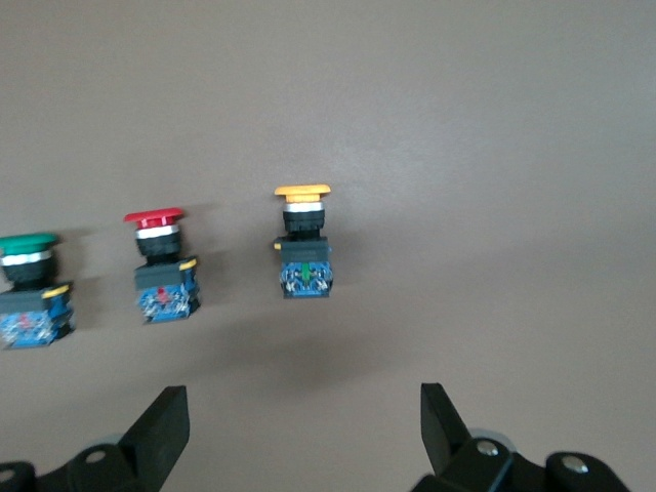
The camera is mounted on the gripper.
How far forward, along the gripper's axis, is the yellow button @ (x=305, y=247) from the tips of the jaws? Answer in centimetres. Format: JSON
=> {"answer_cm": 13}
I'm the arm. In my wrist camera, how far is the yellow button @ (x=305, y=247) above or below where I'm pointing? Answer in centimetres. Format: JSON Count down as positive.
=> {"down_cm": -5}
